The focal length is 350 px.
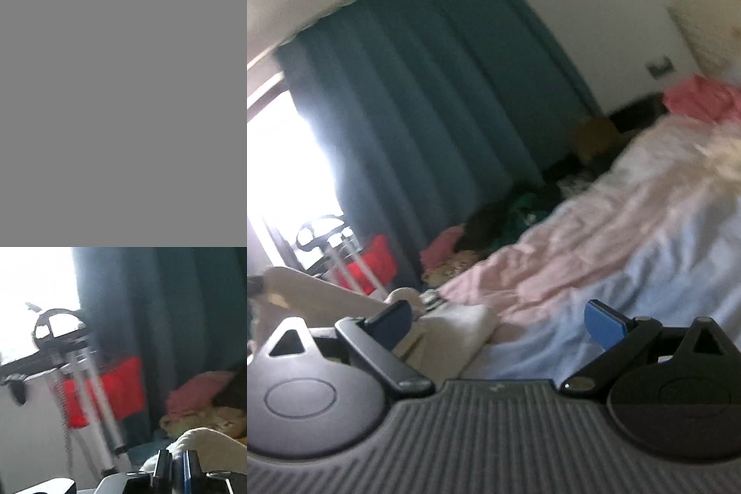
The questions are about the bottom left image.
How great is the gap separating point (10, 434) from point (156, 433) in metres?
0.784

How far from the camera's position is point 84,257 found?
1.483 meters

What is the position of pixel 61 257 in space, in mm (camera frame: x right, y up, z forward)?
(-318, 551, 1637)

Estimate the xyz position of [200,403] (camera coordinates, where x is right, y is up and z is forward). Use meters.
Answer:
(0.285, -0.126, 1.275)

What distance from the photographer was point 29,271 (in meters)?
1.670

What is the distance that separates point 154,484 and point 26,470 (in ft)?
5.628

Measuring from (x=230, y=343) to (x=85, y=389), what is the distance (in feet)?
2.457

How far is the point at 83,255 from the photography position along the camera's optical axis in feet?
4.864

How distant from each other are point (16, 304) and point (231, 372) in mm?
1102

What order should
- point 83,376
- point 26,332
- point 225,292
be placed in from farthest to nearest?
point 26,332 > point 225,292 > point 83,376

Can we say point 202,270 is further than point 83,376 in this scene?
Yes

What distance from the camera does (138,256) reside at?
1.464 meters

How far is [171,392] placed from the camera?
134.6 centimetres

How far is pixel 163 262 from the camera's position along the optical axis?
1.467 m

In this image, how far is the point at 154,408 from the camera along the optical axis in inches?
58.09

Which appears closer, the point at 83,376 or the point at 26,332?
the point at 83,376

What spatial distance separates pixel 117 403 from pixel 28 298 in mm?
827

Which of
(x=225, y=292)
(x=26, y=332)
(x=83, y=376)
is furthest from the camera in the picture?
(x=26, y=332)

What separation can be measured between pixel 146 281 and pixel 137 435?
2.159ft

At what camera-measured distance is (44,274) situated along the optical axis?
1662mm

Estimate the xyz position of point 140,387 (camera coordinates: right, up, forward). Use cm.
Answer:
(5.7, -5.9, 119.8)

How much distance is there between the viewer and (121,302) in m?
1.475

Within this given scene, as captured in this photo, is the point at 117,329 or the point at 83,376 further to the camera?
the point at 117,329
